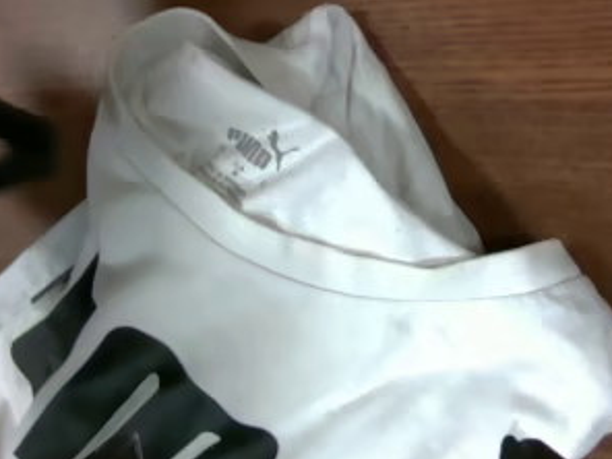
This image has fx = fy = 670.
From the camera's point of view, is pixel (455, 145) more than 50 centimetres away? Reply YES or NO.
NO

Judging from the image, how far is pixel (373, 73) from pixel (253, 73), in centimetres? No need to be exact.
about 4 centimetres

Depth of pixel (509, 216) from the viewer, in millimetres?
about 227 millimetres

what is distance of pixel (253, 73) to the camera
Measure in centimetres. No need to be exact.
about 23 centimetres

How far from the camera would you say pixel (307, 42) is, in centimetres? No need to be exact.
about 24 centimetres

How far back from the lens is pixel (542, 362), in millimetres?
about 206 millimetres

